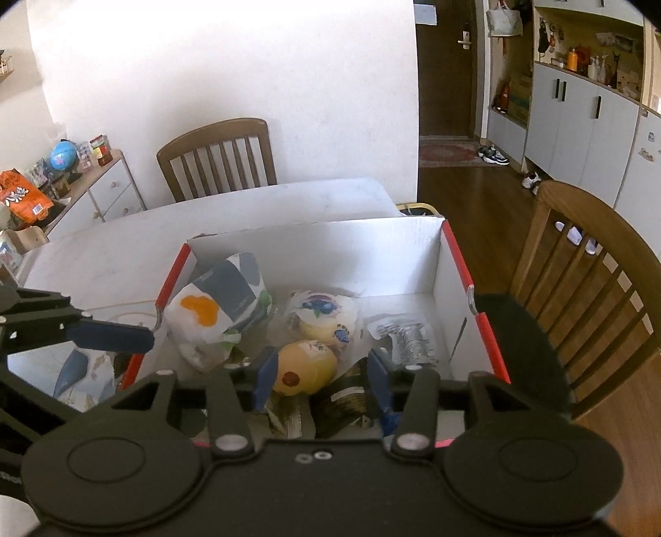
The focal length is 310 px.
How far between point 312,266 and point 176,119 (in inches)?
43.57

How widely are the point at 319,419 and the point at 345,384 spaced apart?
0.04 meters

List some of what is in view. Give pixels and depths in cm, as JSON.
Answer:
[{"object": "box", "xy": [314, 244], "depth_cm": 30.9}, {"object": "blue-and-white packet", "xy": [83, 376], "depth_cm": 32.1}, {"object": "ball", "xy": [304, 368], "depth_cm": 23.3}, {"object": "table", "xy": [275, 203], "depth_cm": 55.3}, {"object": "side cabinet", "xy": [103, 190], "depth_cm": 95.9}, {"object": "dark packet", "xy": [347, 397], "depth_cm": 23.2}]

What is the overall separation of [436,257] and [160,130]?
1.24 metres

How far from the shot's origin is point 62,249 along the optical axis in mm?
594

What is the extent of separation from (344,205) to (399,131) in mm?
825

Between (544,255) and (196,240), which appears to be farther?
(544,255)

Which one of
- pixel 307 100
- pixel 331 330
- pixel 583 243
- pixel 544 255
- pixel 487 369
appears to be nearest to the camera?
pixel 487 369

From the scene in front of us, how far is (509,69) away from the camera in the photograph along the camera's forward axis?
5.890 ft

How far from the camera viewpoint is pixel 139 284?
1.452ft

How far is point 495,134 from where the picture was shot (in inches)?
88.47

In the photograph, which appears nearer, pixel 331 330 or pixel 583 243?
pixel 331 330

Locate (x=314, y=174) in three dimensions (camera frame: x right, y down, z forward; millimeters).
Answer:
(-45, -460, 1252)

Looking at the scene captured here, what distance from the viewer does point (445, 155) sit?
232.5 cm

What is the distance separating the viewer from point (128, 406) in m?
0.07

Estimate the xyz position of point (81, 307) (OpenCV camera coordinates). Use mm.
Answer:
(-438, 46, 423)

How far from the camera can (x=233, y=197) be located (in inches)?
23.36

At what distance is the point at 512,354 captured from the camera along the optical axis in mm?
579
